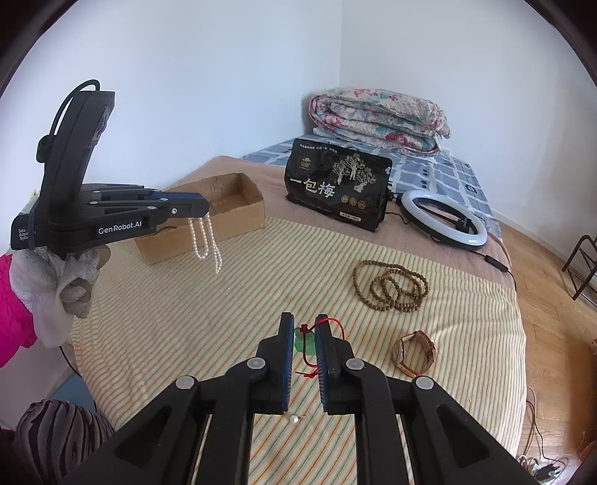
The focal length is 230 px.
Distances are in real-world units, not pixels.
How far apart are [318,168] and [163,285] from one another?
387 mm

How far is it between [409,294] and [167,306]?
0.38 meters

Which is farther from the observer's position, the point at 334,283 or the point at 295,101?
the point at 295,101

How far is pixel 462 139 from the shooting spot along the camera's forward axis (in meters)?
1.11

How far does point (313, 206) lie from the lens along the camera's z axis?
512 mm

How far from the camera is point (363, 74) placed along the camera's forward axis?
117.0 centimetres

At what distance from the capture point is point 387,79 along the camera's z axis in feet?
3.67

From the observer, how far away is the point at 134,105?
39.7 cm

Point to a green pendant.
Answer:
(299, 341)

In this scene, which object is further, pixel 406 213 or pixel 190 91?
pixel 190 91

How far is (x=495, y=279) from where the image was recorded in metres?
0.35

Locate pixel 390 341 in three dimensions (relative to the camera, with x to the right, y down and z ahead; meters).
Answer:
(0.120, 0.110, 0.275)

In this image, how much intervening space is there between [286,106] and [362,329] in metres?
1.11

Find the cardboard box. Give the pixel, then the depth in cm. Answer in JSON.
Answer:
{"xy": [239, 220], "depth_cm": 41.1}

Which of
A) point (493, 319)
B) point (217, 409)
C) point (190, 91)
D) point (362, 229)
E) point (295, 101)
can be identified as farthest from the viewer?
point (295, 101)

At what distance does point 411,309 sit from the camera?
12.15 inches

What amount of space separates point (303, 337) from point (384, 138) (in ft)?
3.89

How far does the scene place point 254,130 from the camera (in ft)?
2.86

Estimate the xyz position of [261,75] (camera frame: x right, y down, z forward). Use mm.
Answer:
(-163, -780, 738)
